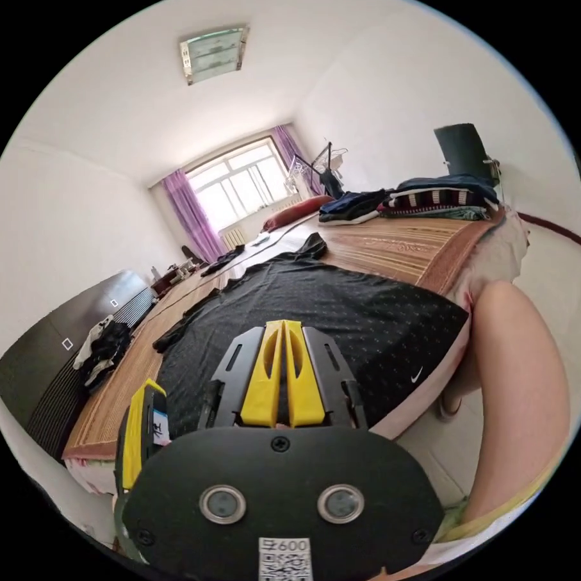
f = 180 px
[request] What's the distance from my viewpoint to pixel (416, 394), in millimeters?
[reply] roughly 200 millimeters
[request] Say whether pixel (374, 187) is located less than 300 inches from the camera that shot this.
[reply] yes
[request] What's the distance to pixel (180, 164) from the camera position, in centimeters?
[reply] roughly 336.3 centimeters
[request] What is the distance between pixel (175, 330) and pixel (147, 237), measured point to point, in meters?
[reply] roughly 3.232 meters
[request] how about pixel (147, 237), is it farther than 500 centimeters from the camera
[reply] no
